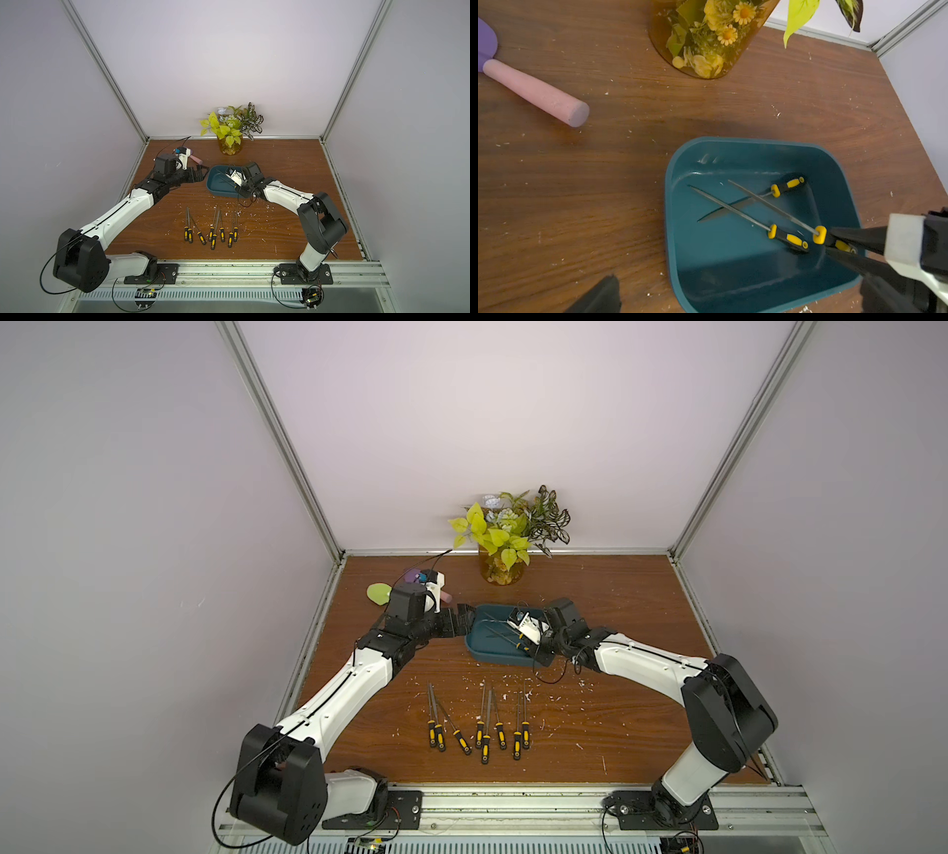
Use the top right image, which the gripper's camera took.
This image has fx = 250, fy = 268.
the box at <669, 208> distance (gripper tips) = 13.6 centimeters
